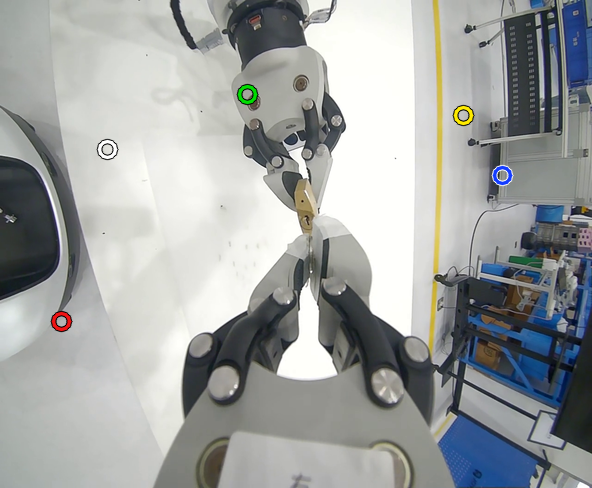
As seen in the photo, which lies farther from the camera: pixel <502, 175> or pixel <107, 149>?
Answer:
pixel <502, 175>
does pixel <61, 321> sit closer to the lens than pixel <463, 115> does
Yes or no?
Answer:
Yes.
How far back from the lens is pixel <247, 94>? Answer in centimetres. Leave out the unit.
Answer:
16.8
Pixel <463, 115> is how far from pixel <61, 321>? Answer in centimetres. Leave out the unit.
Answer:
327.1
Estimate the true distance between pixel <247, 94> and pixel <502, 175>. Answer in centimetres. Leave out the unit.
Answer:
345.3
